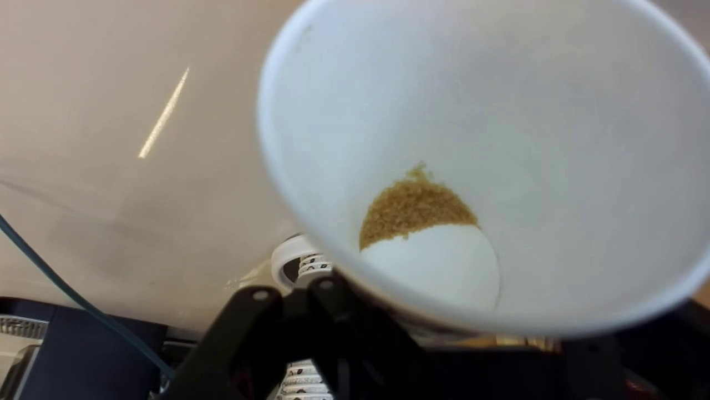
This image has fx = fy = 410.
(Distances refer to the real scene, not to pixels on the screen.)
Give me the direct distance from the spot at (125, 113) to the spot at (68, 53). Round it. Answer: approx. 7 cm
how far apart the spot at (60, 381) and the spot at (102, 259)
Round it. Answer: approx. 46 cm
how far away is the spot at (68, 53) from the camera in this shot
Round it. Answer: approx. 31 cm
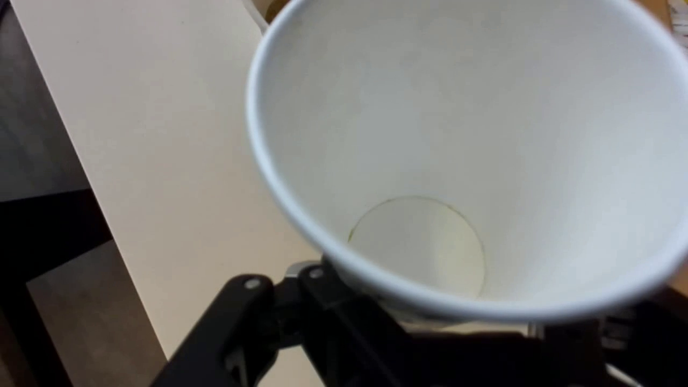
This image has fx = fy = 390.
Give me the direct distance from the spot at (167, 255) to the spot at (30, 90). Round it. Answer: approx. 106 cm
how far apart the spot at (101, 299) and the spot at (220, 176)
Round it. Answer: approx. 106 cm
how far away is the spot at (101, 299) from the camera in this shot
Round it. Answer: approx. 110 cm
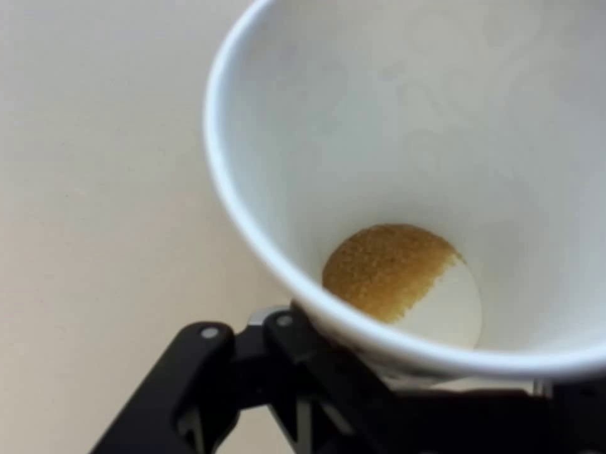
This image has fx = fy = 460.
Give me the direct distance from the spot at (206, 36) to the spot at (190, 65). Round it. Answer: approx. 2 cm
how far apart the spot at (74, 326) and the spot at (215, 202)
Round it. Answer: approx. 10 cm
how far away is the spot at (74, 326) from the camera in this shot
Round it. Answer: approx. 26 cm
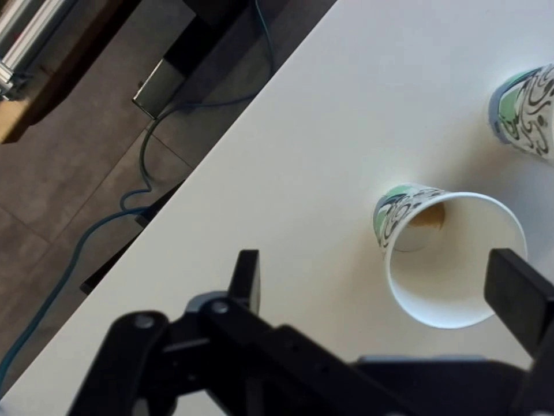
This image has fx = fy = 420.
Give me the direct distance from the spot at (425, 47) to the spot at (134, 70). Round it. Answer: approx. 104 cm
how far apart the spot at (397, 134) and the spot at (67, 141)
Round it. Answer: approx. 116 cm
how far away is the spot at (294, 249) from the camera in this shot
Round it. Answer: approx. 38 cm
